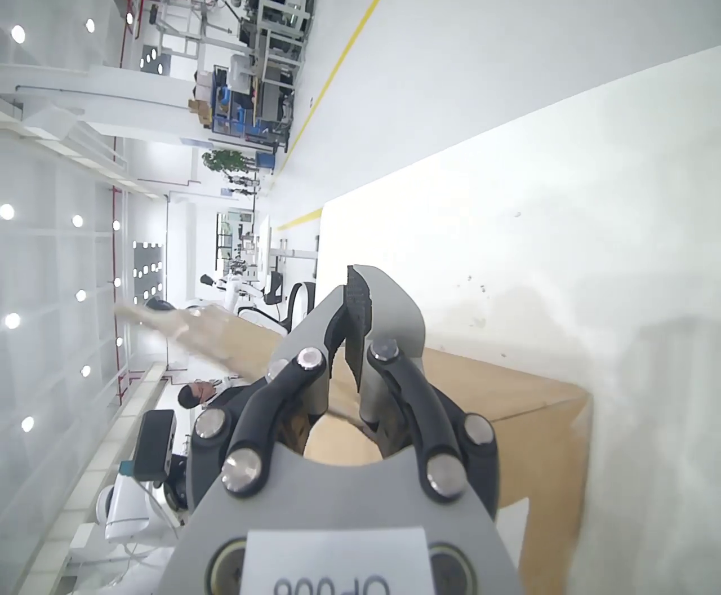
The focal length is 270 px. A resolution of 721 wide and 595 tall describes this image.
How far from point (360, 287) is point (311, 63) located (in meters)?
4.55

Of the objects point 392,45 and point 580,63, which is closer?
point 580,63

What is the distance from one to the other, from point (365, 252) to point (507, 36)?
1.05 meters

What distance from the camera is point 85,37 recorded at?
3836 millimetres

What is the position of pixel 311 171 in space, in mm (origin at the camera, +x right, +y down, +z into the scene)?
(-506, -1436, 3309)

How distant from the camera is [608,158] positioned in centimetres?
15.8

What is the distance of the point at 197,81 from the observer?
4.78 meters

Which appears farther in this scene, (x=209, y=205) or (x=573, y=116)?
(x=209, y=205)

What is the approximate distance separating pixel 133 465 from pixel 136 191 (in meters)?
8.26

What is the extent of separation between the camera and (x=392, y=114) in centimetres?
160.6

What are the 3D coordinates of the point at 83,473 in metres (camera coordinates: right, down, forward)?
(-4.946, 3.406, 4.522)

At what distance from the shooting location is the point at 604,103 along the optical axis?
15.8 cm

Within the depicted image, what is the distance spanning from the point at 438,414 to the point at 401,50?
6.659 ft

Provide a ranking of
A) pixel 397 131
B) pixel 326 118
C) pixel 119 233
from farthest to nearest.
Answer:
pixel 119 233, pixel 326 118, pixel 397 131

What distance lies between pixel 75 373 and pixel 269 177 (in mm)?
5536

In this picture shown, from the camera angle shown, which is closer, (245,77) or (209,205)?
(245,77)

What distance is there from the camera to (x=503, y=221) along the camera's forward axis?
0.23m

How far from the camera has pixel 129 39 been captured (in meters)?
4.61

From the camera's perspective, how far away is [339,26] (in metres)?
2.45

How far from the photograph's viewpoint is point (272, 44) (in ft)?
12.84

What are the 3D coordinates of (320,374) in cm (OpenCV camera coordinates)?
(-1.0, 2.6, 8.2)

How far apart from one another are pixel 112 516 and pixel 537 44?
1.48 meters

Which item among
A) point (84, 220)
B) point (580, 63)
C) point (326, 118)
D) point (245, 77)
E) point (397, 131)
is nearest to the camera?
point (580, 63)
